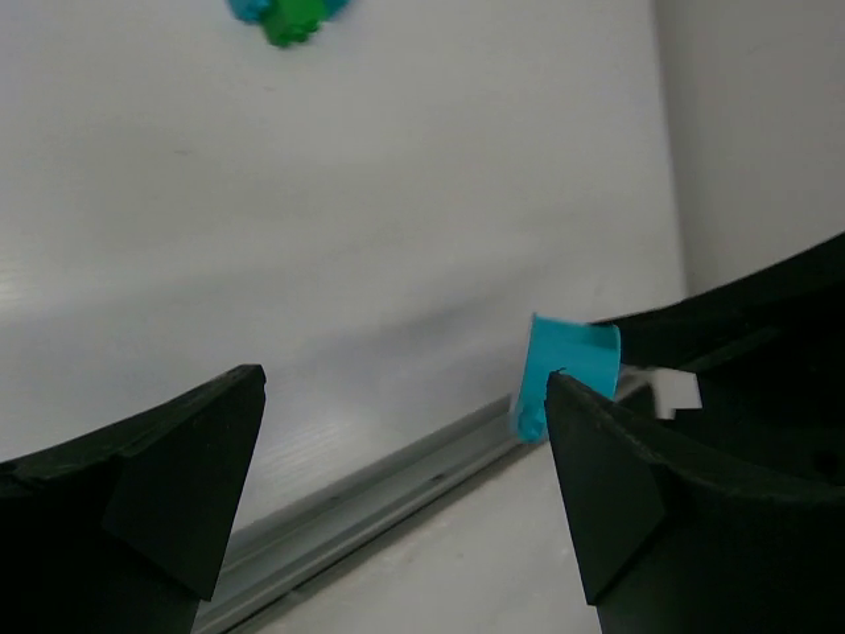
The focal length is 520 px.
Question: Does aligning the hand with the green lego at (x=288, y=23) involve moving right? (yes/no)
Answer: no

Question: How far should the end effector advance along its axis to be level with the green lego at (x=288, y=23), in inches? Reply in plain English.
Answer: Roughly 10.7 inches.

